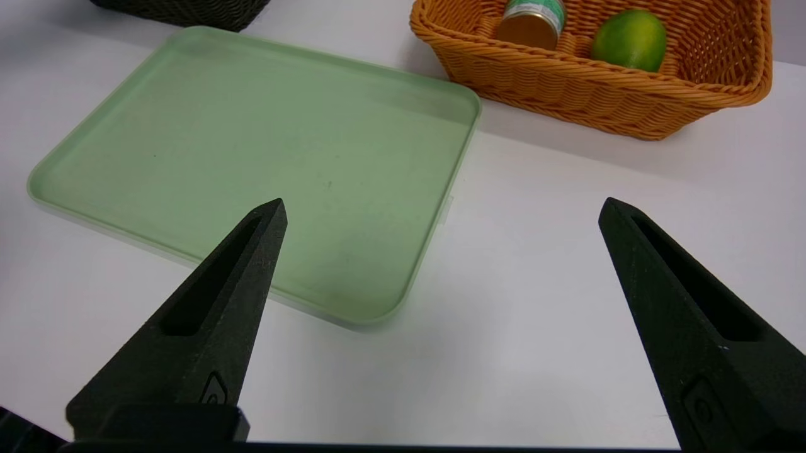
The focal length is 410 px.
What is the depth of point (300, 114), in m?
0.431
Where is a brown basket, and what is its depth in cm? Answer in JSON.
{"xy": [636, 102], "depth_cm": 35.2}
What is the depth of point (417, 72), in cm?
46.3
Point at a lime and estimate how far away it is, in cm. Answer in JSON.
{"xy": [631, 35], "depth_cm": 37.5}
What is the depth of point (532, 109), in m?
0.425
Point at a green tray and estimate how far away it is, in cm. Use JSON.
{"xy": [247, 121], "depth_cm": 42.6}
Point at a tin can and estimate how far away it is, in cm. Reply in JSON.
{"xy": [533, 22], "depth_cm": 40.3}
